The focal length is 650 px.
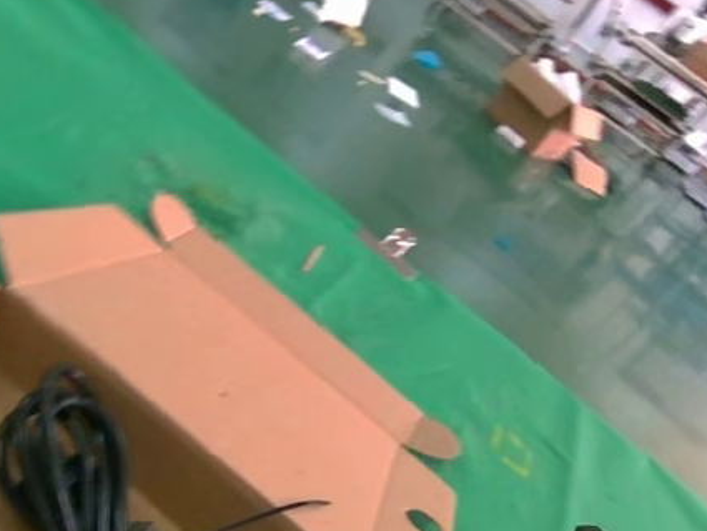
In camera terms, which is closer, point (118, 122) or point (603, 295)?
point (118, 122)

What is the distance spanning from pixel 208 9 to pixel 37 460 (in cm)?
300.8

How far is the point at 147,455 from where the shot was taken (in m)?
0.330

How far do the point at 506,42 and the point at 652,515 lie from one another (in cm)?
584.8

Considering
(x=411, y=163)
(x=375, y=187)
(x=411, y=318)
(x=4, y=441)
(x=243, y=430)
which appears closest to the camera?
(x=4, y=441)

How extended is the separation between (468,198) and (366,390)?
2707mm

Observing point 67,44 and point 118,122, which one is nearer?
point 118,122

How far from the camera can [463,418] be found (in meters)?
0.542

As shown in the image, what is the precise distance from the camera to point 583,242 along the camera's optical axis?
11.914ft

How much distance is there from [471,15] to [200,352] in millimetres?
6088

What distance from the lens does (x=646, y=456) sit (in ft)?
2.175

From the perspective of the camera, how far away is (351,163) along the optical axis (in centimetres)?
265.3

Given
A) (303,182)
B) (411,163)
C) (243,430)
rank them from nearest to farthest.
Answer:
(243,430) < (303,182) < (411,163)

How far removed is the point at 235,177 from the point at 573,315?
246.6cm

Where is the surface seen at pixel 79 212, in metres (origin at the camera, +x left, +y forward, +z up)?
(0.182, 0.426, 0.035)

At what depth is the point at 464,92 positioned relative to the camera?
14.581 feet

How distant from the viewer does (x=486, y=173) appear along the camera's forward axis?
3.520 m

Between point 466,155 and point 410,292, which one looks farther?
point 466,155

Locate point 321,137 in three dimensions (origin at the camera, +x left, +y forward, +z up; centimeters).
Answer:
(13.1, 266.7, 52.2)

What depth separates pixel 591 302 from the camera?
306.4 cm

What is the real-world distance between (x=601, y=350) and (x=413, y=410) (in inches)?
96.56

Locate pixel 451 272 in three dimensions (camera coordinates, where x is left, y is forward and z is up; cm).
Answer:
(-36.9, 248.8, -2.6)

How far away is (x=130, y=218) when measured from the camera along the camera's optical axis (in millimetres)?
475
